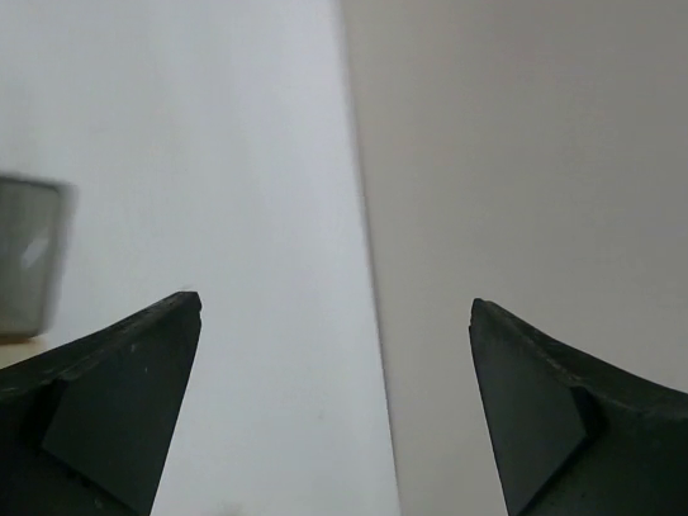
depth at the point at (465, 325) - 60 centimeters
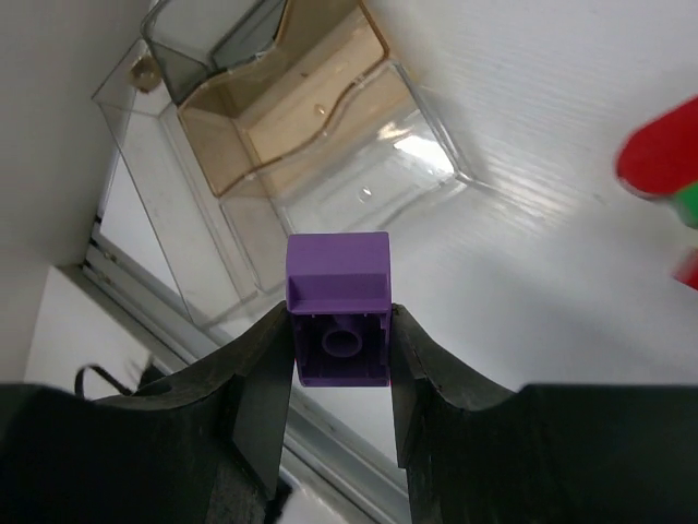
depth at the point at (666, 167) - 22 centimeters
